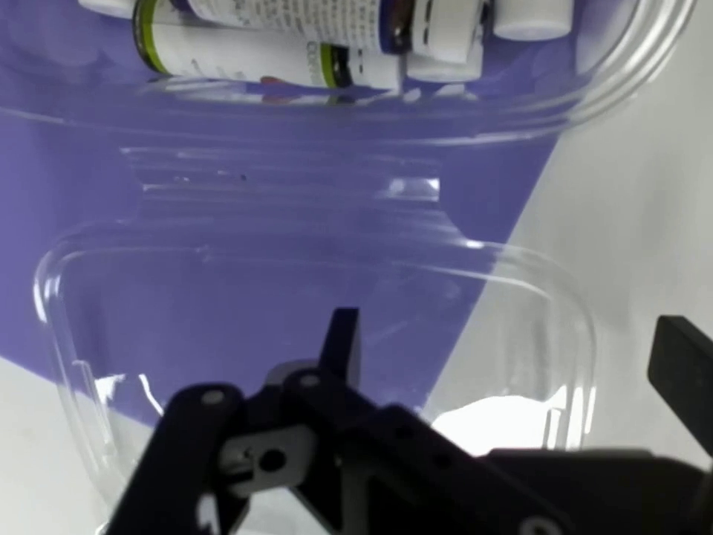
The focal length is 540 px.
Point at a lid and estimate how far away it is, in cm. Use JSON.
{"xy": [454, 28], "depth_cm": 13.4}
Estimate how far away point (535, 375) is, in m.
0.192
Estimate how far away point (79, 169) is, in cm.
19.7
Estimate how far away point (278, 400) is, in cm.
11.4
